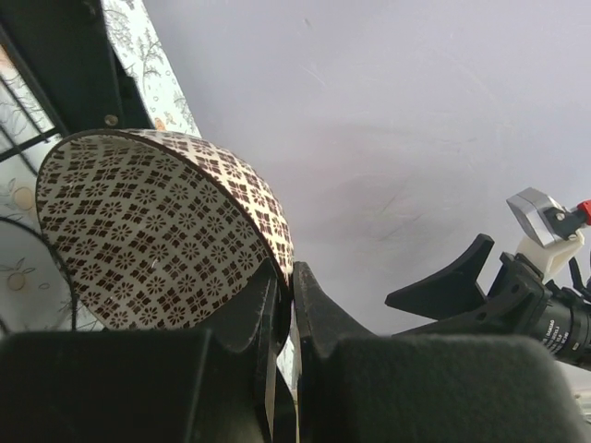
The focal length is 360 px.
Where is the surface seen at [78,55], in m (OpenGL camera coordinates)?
(-0.091, 0.073, -0.155)

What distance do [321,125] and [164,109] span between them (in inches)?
7.44

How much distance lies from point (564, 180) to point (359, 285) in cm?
30.9

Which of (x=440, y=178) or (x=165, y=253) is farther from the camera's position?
(x=440, y=178)

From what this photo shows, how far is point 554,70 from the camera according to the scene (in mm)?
399

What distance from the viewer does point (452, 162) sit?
0.459 m

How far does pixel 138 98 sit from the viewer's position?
0.541 ft

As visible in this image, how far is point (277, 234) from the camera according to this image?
0.419 ft

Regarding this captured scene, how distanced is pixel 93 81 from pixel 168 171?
0.168ft

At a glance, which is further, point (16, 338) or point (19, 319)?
point (19, 319)

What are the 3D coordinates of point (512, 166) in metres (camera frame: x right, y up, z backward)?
(0.284, 0.074, -0.455)

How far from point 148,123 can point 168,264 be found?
0.069 m

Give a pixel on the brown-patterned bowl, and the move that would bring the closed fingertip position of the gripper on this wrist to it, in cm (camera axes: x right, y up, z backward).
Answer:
(148,231), offset (-6.6, 1.5, -2.4)

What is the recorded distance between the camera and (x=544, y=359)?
3.2 centimetres

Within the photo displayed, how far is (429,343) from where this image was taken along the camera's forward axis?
0.033 metres

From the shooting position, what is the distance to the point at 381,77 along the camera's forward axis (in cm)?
41.5

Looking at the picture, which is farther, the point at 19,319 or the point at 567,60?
the point at 567,60

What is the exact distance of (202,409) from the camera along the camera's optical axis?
4.3cm
